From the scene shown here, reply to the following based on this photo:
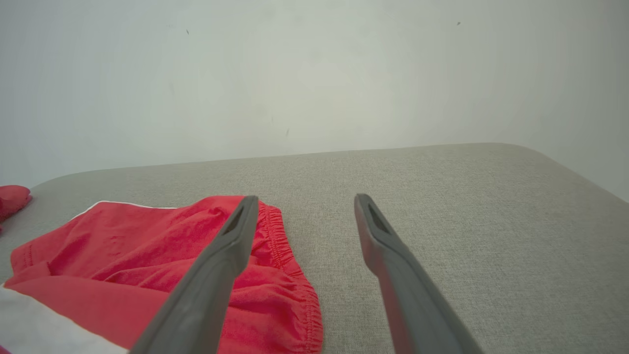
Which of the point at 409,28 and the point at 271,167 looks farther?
the point at 409,28

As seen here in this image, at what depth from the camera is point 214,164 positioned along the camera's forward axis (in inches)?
18.15

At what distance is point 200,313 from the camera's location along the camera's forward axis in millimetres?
61

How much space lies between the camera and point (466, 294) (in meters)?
0.19

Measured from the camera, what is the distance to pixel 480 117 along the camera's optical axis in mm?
579

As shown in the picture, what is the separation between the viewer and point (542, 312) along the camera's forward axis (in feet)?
0.56

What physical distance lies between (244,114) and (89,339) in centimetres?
55.9

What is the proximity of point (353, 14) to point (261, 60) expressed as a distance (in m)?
0.22

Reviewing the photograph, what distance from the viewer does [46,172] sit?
2.503ft

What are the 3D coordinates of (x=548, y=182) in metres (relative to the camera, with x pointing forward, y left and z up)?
(0.316, -0.315, 0.018)

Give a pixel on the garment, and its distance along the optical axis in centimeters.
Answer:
(162, 266), 20.7 centimeters

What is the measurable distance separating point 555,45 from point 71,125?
1.25 metres

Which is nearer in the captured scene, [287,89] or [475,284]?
[475,284]

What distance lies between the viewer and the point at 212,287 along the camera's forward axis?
68mm

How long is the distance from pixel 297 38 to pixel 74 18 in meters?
0.54

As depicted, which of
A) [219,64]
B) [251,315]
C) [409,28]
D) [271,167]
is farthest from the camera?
[219,64]

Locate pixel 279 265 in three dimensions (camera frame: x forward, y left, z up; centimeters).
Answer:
(20.4, 3.1, -5.9)

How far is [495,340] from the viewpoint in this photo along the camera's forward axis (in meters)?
0.16
